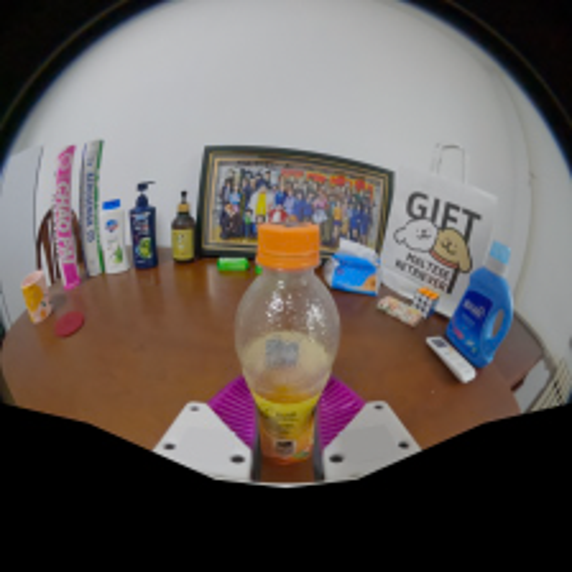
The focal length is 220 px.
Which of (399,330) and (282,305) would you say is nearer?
(282,305)

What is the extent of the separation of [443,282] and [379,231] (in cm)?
29.5

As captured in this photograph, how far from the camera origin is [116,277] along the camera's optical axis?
1.574ft

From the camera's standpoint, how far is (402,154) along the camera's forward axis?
65.4cm

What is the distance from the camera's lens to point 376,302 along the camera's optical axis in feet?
1.717

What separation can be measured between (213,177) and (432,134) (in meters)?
0.897

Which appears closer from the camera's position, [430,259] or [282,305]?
[282,305]

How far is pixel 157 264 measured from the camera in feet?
1.903

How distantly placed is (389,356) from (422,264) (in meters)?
0.313

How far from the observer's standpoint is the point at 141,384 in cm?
22.6

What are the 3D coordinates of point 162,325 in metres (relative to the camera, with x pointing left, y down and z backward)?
(0.221, 0.072, -0.345)

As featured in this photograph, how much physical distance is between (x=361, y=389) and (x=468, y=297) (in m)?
0.308

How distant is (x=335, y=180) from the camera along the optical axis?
0.638m

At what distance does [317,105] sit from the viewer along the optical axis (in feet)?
1.878

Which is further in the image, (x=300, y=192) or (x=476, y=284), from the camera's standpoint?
(x=300, y=192)

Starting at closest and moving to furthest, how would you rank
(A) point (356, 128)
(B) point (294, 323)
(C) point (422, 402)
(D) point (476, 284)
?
(B) point (294, 323), (C) point (422, 402), (D) point (476, 284), (A) point (356, 128)

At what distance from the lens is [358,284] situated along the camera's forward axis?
553 millimetres

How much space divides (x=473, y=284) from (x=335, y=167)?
1.712 ft

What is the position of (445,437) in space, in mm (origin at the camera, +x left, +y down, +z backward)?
(-214, 207, -179)

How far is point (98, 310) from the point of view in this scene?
339 millimetres

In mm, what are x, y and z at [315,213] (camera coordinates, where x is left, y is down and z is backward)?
(-86, -222, -664)

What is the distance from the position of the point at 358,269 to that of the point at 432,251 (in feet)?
0.701

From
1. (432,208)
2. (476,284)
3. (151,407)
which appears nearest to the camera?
(151,407)
